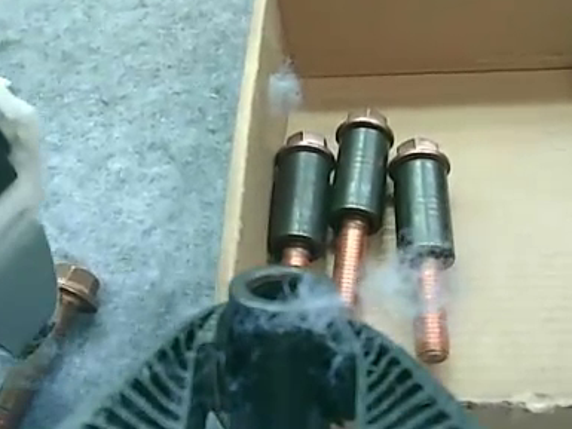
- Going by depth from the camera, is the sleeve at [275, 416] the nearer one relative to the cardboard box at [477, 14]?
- yes
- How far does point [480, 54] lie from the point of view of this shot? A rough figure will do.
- 0.25 meters
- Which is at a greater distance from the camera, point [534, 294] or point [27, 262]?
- point [534, 294]
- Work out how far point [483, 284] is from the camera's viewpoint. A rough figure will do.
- 0.21 meters
